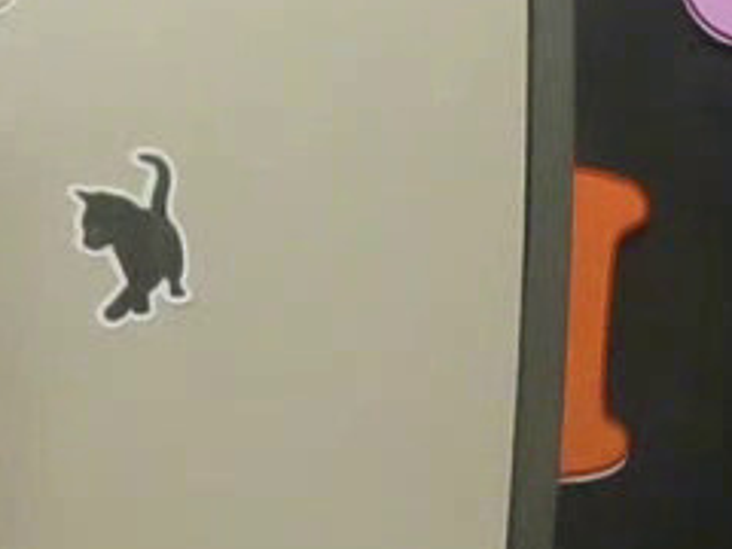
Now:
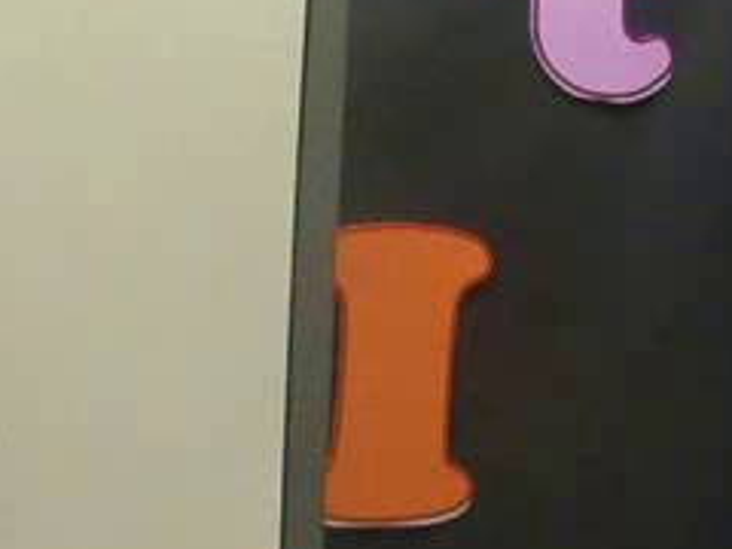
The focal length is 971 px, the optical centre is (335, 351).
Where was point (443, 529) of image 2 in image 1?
[599, 486]
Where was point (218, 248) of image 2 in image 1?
[451, 107]
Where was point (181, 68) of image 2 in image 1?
out of view
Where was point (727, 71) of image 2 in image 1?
out of view
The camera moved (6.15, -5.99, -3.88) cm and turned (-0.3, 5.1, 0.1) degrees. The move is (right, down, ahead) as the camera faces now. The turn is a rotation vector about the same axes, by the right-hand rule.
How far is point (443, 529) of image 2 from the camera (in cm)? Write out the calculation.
Same point in image 1: (599, 486)
Lens distortion: too large to triangulate
Depth ≈ 98.6 cm
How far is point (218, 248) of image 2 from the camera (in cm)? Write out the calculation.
Same point in image 1: (451, 107)
Lens distortion: too large to triangulate
Depth ≈ 40.5 cm
